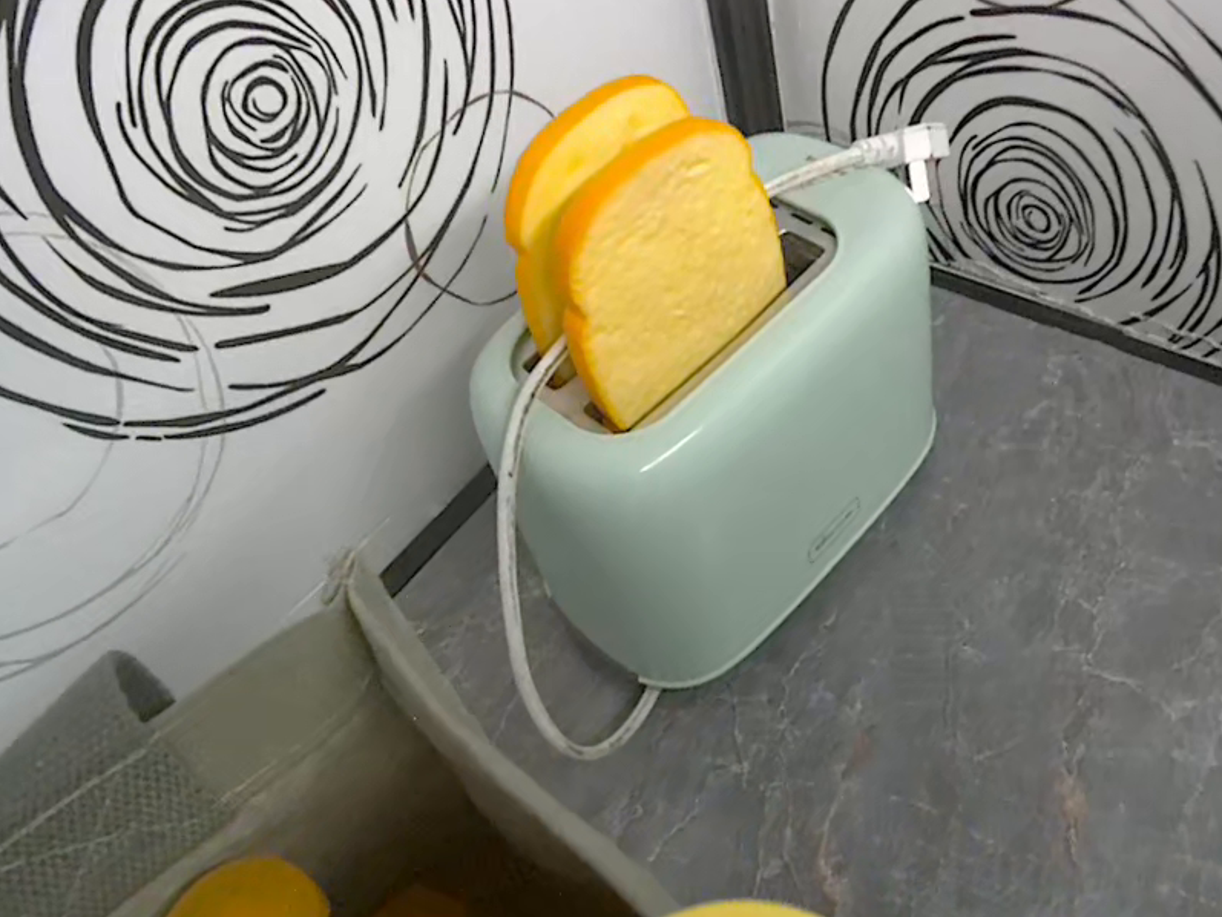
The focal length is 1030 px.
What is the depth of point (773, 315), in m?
0.441
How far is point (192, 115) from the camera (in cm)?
45.9
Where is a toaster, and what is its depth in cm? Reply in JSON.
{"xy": [695, 519], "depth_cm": 43.1}
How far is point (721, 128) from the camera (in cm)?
40.4
